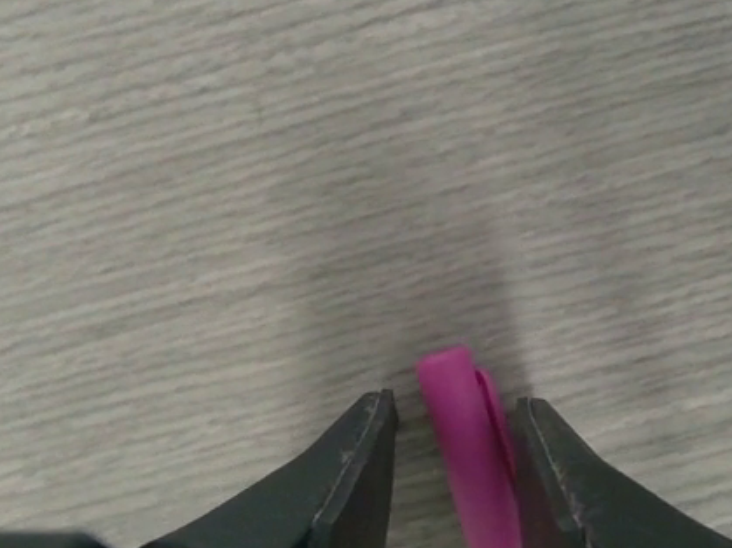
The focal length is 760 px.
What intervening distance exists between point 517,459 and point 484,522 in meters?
0.03

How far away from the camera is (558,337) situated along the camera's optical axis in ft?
0.49

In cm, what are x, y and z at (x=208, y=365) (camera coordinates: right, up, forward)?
(-3.1, -1.9, 15.5)

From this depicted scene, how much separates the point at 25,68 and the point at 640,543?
5.73 inches

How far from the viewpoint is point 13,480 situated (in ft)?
0.52

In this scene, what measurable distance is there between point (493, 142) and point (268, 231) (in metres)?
0.05

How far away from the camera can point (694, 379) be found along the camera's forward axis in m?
0.15

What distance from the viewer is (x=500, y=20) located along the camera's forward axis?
15.2cm

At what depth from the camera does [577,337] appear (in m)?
0.15

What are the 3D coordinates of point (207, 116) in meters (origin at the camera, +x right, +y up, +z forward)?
(-0.031, 0.031, 0.157)

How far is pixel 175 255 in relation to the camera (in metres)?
0.16

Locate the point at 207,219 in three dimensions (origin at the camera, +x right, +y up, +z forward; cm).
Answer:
(-3.1, 1.1, 15.6)

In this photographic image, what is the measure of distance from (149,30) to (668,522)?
13.3 cm

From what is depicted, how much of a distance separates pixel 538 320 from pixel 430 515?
0.149 ft

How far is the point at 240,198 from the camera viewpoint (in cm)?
15.6

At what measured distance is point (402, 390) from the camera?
0.498 ft

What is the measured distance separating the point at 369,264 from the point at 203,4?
6.1 centimetres

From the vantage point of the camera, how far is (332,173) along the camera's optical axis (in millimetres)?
154
